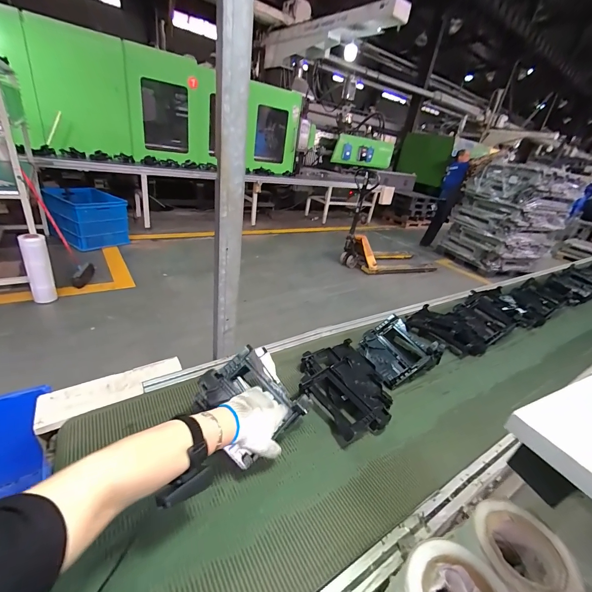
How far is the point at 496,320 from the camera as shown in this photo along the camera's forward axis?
3.810ft

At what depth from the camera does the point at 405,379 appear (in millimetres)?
828

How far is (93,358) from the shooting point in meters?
1.979

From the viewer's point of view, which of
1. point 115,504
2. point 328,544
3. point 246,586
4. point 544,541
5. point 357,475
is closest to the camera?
point 115,504

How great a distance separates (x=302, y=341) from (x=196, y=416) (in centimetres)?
54.6

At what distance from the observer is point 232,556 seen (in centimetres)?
46.2

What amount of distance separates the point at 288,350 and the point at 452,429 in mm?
469

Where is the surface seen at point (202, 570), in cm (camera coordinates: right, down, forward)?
(-13.7, 40.2, 44.5)

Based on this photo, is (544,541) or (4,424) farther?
(4,424)

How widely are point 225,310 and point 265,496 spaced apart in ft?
1.405

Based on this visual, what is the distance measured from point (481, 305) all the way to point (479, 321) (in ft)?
0.435

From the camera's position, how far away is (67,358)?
1921 millimetres

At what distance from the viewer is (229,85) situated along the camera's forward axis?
0.564 metres

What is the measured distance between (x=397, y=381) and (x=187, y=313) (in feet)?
6.207

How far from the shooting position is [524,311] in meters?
1.207

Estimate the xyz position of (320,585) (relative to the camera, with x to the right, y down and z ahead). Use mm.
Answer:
(37, 426, 447)

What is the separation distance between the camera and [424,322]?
1.041 m

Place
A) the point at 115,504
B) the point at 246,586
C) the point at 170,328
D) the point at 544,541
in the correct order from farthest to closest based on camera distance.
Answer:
1. the point at 170,328
2. the point at 246,586
3. the point at 544,541
4. the point at 115,504

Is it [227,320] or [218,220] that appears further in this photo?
[227,320]

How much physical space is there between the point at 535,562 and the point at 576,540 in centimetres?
153.6

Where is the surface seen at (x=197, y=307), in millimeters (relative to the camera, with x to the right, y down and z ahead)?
(-763, 87, 2360)

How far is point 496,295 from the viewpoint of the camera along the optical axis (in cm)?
130.6

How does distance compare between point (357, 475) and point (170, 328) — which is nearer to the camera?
point (357, 475)
